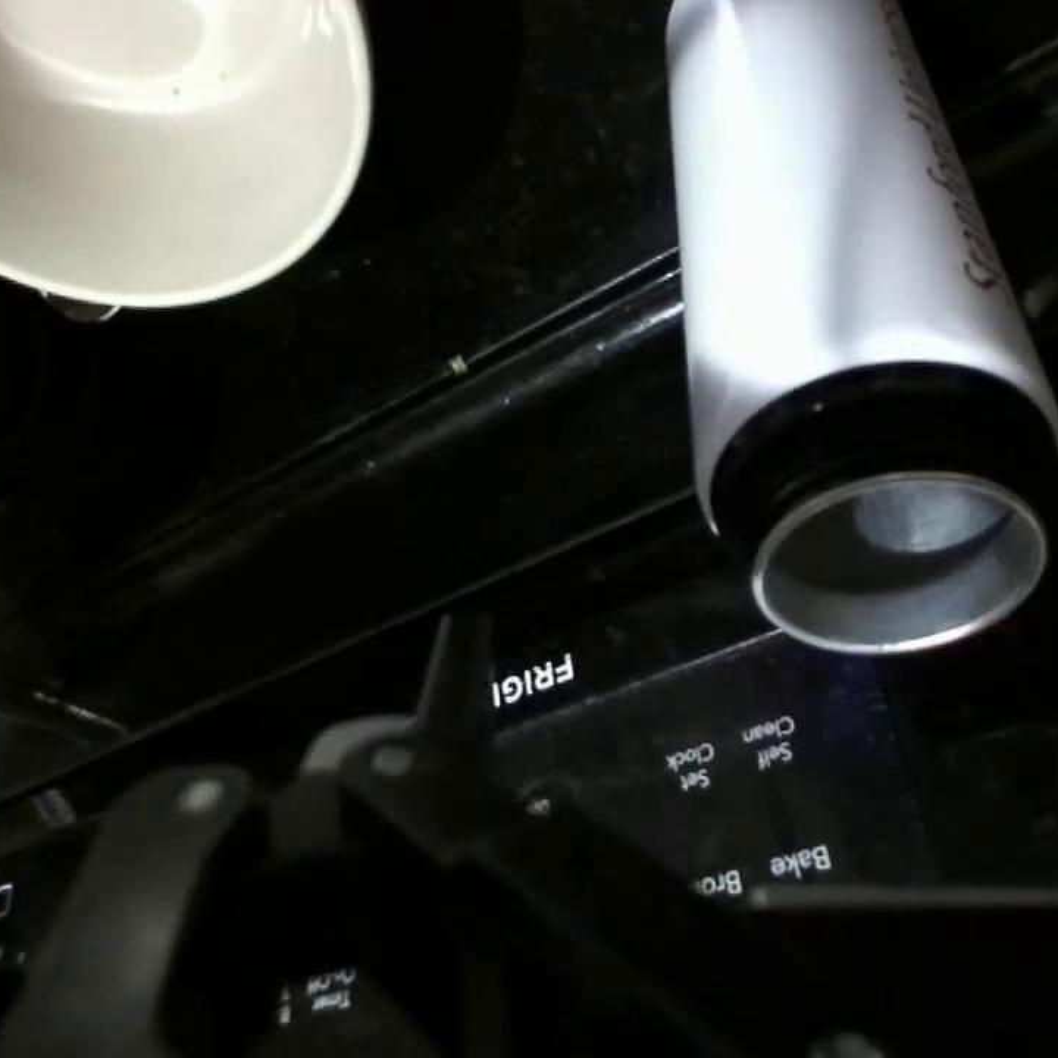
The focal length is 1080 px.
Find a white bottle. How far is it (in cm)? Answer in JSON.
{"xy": [873, 409], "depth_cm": 19.5}
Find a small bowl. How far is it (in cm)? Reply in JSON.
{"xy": [116, 141], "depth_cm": 35.0}
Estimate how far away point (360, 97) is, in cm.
28.0
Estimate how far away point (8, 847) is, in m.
0.449
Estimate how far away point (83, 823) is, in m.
0.424
